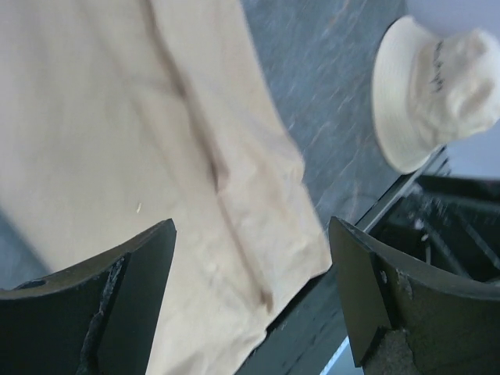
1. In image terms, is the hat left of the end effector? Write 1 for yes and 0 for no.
0
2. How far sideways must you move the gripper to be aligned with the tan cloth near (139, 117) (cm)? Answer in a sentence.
The side offset from the fingertips to the tan cloth works out to 9.1 centimetres to the left.
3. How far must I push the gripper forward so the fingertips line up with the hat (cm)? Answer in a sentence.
Measured along the approach axis, the fingertips are short of the hat by 32.3 centimetres.
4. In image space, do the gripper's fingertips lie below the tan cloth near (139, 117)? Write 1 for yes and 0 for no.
1.
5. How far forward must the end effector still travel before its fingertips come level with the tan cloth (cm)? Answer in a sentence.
The remaining forward travel before the fingers are even with the tan cloth is 12.1 centimetres.
